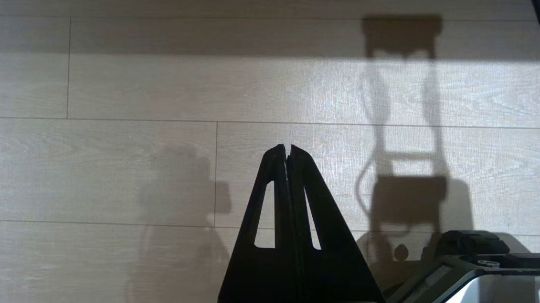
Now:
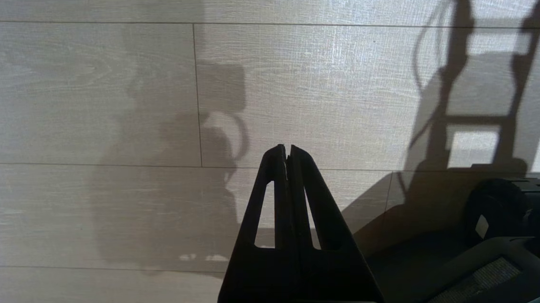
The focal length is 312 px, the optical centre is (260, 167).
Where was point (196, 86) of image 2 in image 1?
[215, 163]
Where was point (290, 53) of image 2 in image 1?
[282, 141]
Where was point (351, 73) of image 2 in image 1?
[327, 155]
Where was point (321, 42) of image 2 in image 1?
[304, 134]
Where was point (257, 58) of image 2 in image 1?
[260, 144]
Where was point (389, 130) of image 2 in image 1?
[360, 197]
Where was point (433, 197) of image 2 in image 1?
[405, 255]
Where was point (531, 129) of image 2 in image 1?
[468, 196]
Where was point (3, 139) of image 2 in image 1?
[61, 202]
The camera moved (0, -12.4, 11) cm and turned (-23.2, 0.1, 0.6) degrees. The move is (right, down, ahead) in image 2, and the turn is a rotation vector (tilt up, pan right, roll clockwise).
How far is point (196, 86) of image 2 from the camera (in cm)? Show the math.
Same point in image 1: (215, 163)
Lens distortion: small
Without the rotation = (215, 163) rotated by (23.2, -0.1, -0.6) degrees = (209, 29)
Parallax in y = 29 - 86 = -57 px
Pixels from centre = 29 - 167 = -138 px
Depth = (focal length * move down - pixels from centre * move ahead) / parallax = (312 * (-12.4) - (-138) * 11) / (-57) = (-3868.8 - (-1518)) / (-57) = -2350.8 / (-57) = 41.2 cm
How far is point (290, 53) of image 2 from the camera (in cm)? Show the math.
Same point in image 1: (282, 141)
Lens distortion: small
Without the rotation = (282, 141) rotated by (23.2, -0.1, -0.6) degrees = (283, 1)
Parallax in y = 1 - 53 = -52 px
Pixels from centre = 1 - 167 = -166 px
Depth = (focal length * move down - pixels from centre * move ahead) / parallax = (312 * (-12.4) - (-166) * 11) / (-52) = (-3868.8 - (-1826)) / (-52) = -2042.8 / (-52) = 39.3 cm
